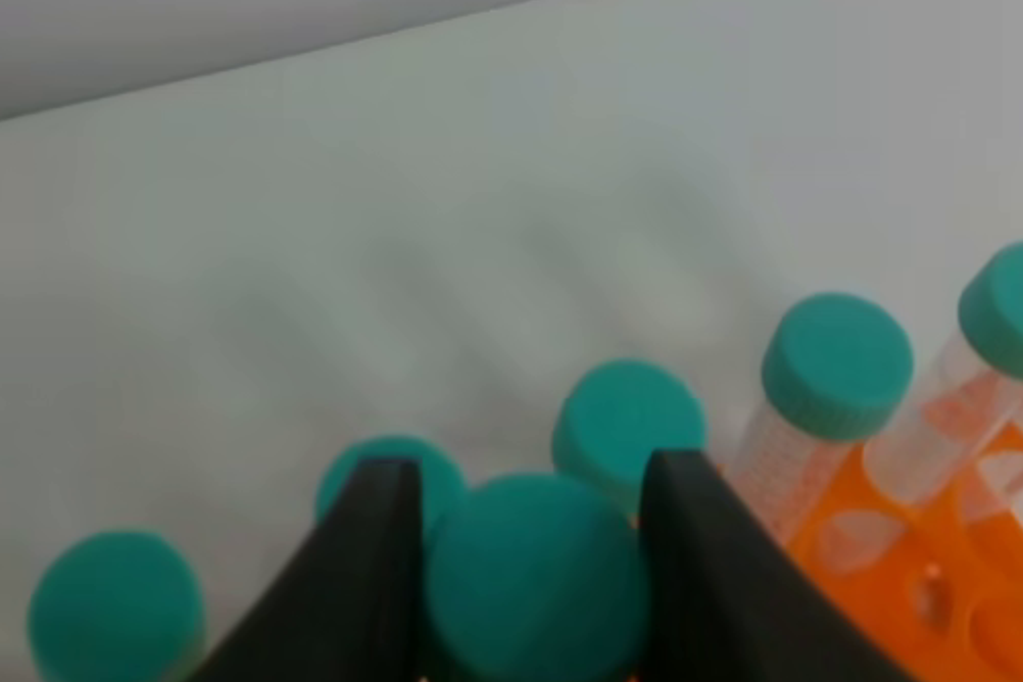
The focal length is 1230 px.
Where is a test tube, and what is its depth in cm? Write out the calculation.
Pixel: (840, 362)
Opposite edges: (761, 369), (855, 445)
Size in the image = √((855 - 761)² + (445 - 369)²) = 121 px
Actual size ≈ 1.7 cm
Distance = focal length × actual size / size in the image = 1230 × 1.7 / 121 = 17.3 cm
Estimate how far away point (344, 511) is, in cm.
10.6
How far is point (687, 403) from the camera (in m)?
0.172
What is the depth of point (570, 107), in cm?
36.3
